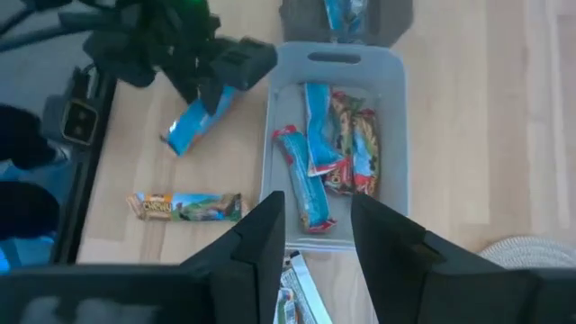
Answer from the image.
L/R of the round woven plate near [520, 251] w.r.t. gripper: right
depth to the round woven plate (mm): 325
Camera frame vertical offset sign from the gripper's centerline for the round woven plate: down
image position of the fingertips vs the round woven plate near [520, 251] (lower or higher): higher
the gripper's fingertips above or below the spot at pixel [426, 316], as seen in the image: above
